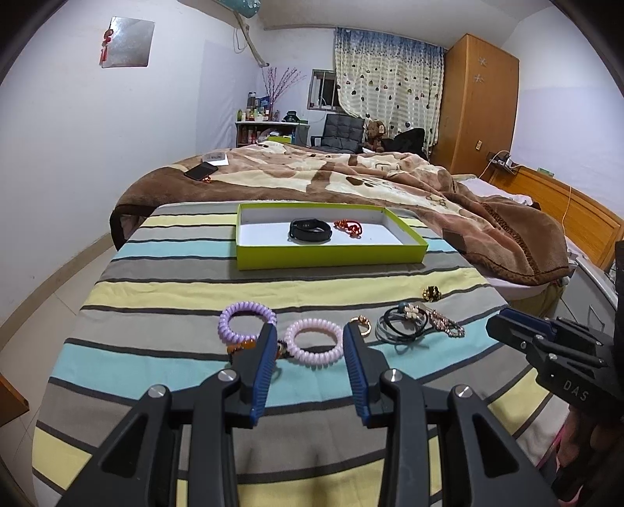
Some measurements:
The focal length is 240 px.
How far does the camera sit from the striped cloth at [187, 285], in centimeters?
It's roughly 24.9 cm from the lens.
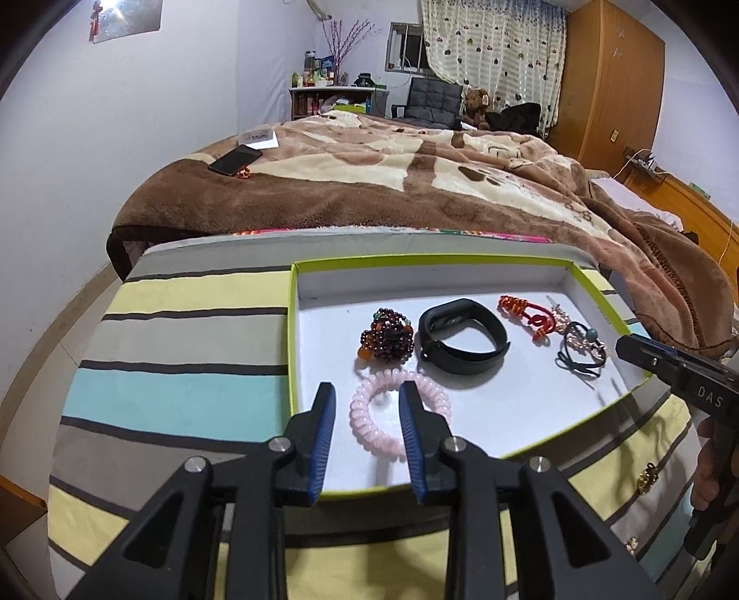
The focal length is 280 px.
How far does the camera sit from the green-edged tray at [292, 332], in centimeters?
It's roughly 15.4 cm from the lens.
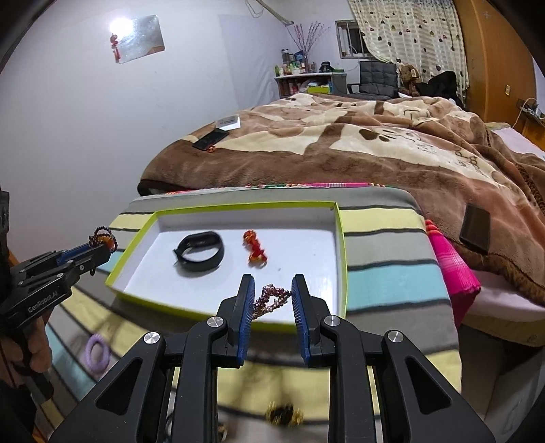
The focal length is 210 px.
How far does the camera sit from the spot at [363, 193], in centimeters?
It's roughly 29.4 cm from the lens.
